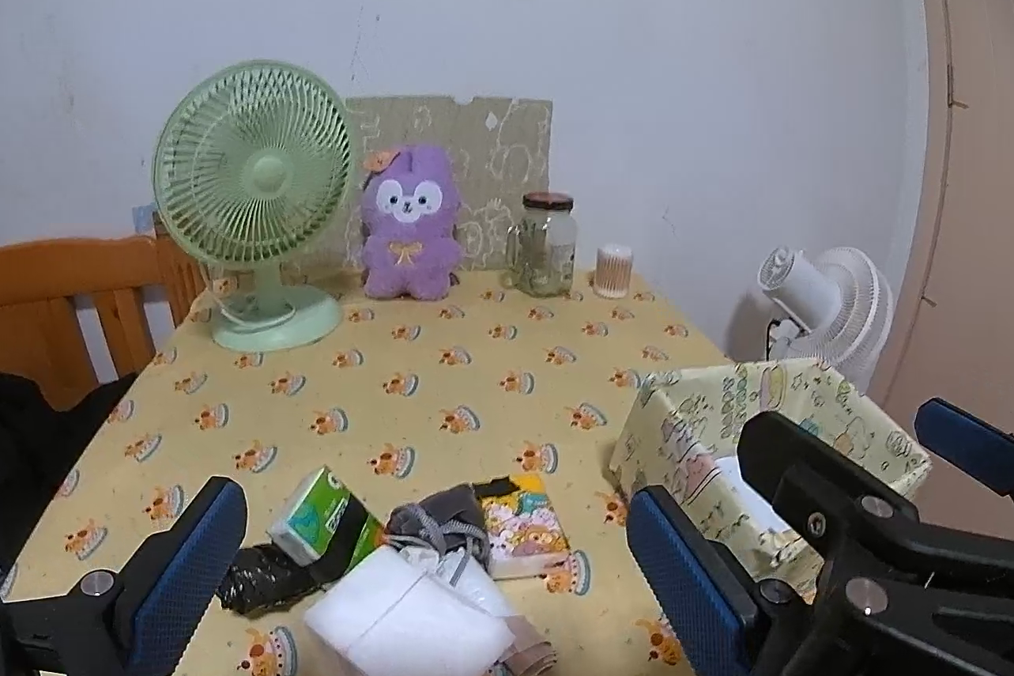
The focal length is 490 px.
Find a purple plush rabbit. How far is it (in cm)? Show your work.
Pixel: (412, 251)
Opposite edges: (365, 224), (454, 222)
Size in pixels = √((454 − 365)² + (224 − 222)²) = 89 px
Actual size ≈ 12.3 cm
Distance from the camera = focal length × actual size / size in pixels = 490 × 12.3 / 89 = 67.7 cm
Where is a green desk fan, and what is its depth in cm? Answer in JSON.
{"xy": [250, 165], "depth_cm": 40.9}
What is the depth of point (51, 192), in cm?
63.1
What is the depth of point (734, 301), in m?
0.851
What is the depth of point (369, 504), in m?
0.342
